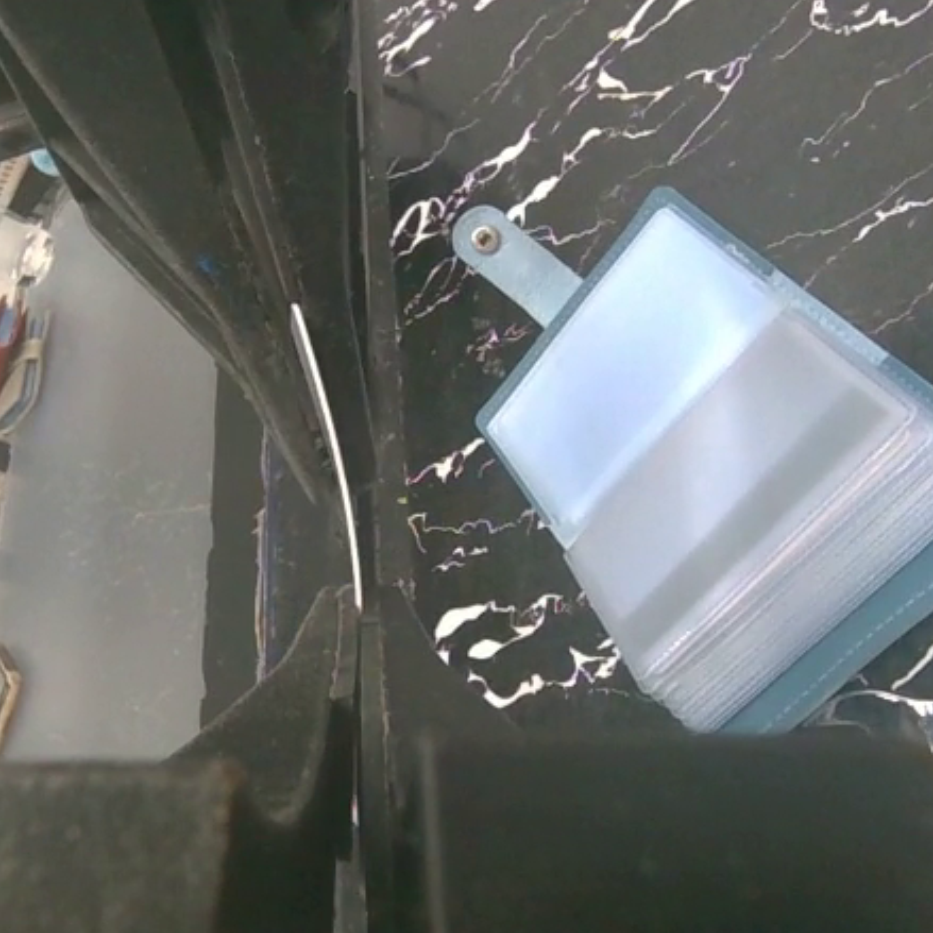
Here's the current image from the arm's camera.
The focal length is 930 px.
What's the remaining forward stroke to the card holder at pixel (770, 489)? Tell me briefly. Answer: About 6.5 centimeters, forward only.
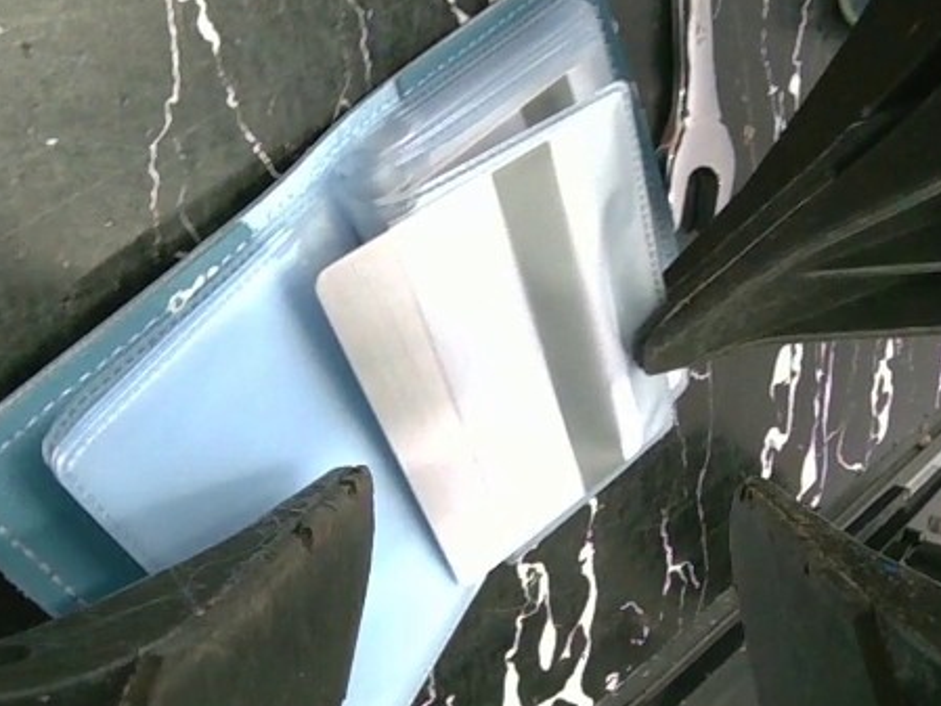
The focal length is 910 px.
What's the remaining forward stroke to the chrome open-ended wrench? Tell me briefly. Answer: About 12.8 centimeters, forward only.
